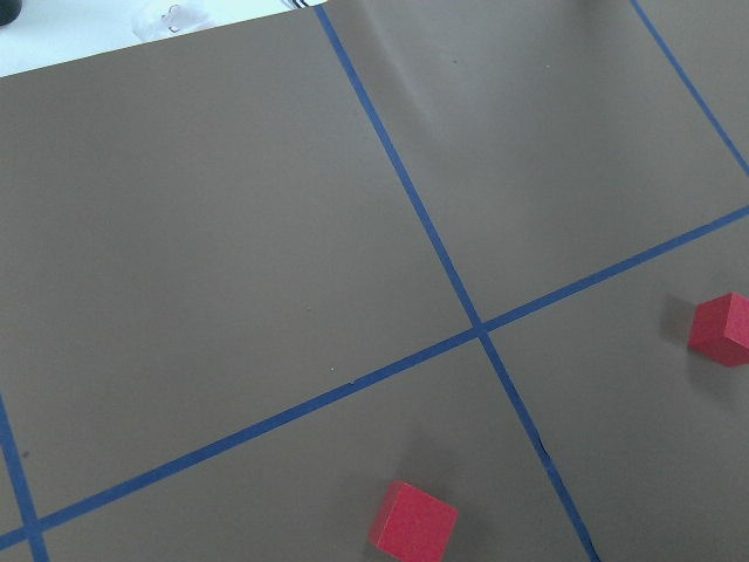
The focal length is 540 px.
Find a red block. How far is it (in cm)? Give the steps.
Position in the image: (719, 336)
Edge pixels: (719, 297), (719, 362)
Size in the image = 362 - 297 = 65 px
True size ≈ 6.6 cm
Distance = focal length × true size / size in the image = 540 × 6.6 / 65 = 54.8 cm
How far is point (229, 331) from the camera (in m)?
0.481
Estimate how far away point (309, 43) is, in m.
0.587
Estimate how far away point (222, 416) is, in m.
0.459
